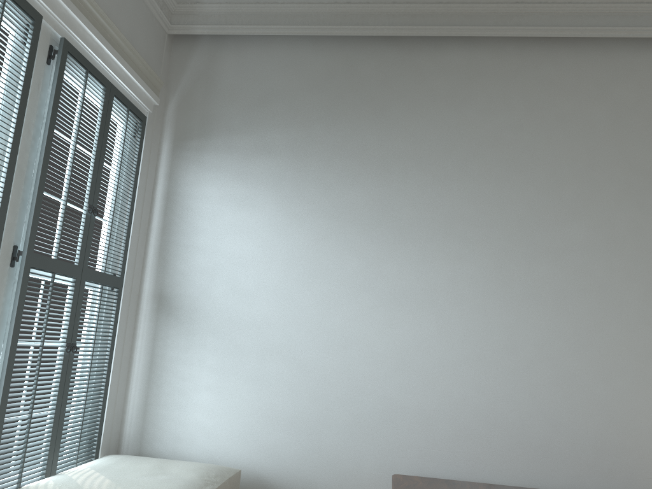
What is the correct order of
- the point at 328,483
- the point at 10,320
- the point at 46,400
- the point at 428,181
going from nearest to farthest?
1. the point at 10,320
2. the point at 46,400
3. the point at 328,483
4. the point at 428,181

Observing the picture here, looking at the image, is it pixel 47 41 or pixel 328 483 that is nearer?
pixel 47 41

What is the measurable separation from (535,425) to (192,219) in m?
2.27

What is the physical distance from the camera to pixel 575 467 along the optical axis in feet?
9.63

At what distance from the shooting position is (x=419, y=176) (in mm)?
3327

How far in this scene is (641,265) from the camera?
3.09m

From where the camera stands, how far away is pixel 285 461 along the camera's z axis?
3107 mm

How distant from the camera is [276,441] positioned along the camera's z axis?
10.3 ft

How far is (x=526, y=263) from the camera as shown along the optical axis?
316cm

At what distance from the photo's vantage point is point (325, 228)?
333 centimetres

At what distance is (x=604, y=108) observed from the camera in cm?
328

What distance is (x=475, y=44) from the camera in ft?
11.3

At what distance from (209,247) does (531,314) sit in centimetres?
189

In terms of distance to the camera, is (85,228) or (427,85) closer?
(85,228)

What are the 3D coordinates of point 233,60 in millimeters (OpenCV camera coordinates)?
(-593, -1179, 3612)

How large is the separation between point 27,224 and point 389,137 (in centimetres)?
201

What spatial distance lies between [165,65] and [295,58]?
2.73 feet

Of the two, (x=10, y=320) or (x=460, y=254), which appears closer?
(x=10, y=320)

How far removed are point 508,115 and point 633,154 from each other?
728mm

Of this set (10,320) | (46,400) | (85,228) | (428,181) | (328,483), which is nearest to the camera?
(10,320)

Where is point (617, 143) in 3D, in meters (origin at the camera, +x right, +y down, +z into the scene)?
(1.67, -0.58, 3.23)

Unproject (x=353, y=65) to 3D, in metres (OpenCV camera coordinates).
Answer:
(0.17, -1.11, 3.51)

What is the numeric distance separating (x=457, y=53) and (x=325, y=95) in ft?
2.76
